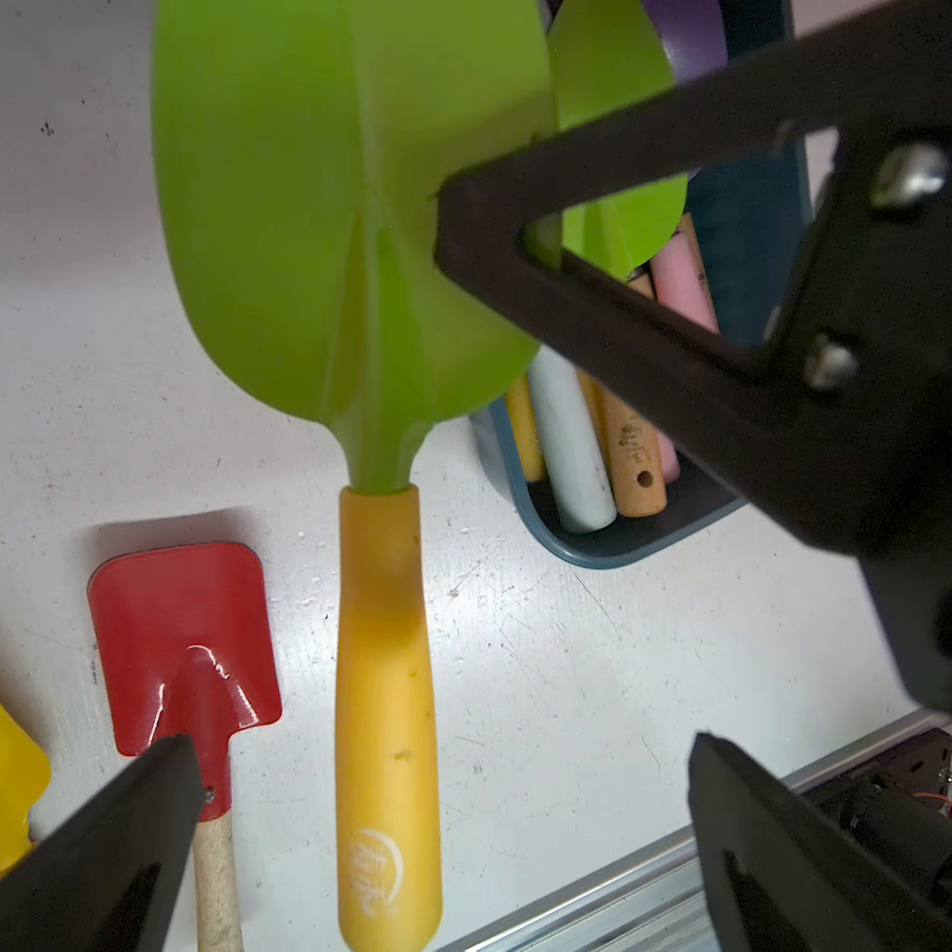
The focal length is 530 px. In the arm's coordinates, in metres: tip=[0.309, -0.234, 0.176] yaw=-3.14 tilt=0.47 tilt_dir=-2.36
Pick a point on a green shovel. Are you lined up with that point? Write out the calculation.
Green shovel: at (360, 313)
Going straight down, the gripper lands at: (413, 717)
Gap right in the picture ≈ -0.009 m
Gap up in the picture ≈ 0.076 m
Picture right, in the arm's axes = (cos(yaw), sin(yaw)) = (cos(-3.14), sin(-3.14)) = (-1.000, -0.002)
Picture up, in the arm's axes = (-sin(yaw), cos(yaw)) = (0.002, -1.000)
Move = gap right · picture right + gap up · picture up = -0.009 · (-1.000, -0.002) + 0.076 · (0.002, -1.000) = (0.009, -0.076) m
New position = tip + move = (0.309, -0.234) + (0.009, -0.076) = (0.318, -0.310) m
Length of the move = √(0.009² + (-0.076)²) = 0.077 m
Lined up (within 0.02 m)? 0.077 ≥ 0.02, so no
